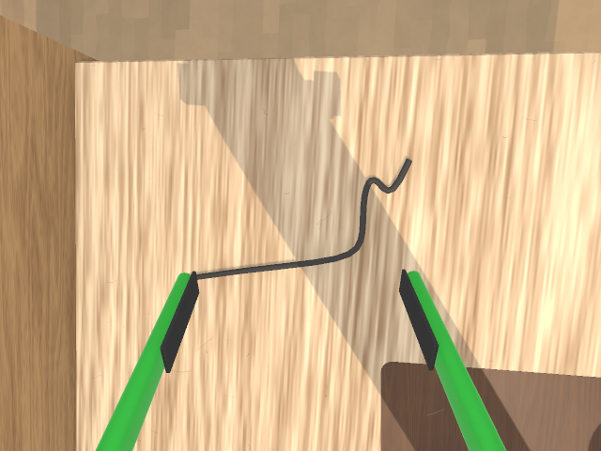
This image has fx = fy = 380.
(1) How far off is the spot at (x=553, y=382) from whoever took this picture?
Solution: 291 mm
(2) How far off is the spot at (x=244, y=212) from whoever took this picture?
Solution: 334 mm
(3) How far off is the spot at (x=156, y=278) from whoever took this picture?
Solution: 358 mm
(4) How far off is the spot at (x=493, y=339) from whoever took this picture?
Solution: 298 mm
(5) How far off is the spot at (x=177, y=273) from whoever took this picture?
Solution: 353 mm
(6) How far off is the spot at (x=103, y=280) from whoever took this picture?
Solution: 371 mm
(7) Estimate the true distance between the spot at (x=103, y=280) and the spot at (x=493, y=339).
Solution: 356 mm
